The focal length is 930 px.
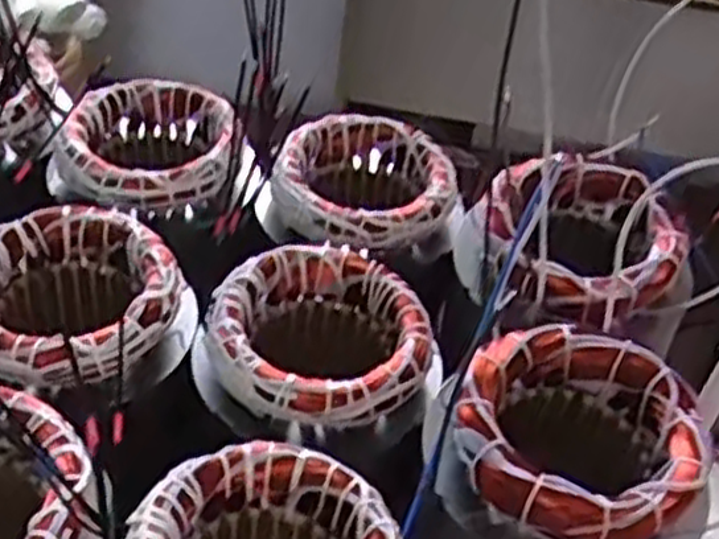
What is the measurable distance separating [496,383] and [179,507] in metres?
0.182

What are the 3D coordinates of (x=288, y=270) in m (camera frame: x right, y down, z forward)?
(-0.045, 0.000, 0.594)

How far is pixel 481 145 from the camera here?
2240 millimetres

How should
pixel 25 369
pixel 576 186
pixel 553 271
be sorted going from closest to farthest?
pixel 25 369 → pixel 553 271 → pixel 576 186

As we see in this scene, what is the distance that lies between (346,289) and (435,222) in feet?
0.305

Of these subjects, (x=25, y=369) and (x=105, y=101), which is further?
(x=105, y=101)

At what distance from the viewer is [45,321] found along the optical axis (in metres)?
0.614

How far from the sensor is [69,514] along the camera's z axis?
0.429m

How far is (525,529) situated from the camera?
473 millimetres

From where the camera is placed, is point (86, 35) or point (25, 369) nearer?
point (25, 369)

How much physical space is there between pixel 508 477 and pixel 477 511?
3.7 cm

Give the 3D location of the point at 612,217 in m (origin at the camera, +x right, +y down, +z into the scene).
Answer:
(0.182, -0.038, 0.676)

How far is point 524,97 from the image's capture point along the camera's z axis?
2.171 m

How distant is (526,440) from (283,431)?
5.72 inches

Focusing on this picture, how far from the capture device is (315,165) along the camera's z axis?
72.6 centimetres

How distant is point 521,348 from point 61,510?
261 mm

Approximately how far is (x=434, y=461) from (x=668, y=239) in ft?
0.754

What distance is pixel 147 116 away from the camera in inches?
28.31

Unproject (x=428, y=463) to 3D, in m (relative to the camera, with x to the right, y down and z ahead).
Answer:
(0.038, 0.106, 0.510)

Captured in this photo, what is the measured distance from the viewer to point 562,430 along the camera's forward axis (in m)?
0.547

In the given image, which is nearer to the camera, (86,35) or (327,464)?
(327,464)

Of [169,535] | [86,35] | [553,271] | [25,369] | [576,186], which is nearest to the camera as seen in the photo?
[169,535]

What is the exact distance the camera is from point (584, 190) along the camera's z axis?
670mm
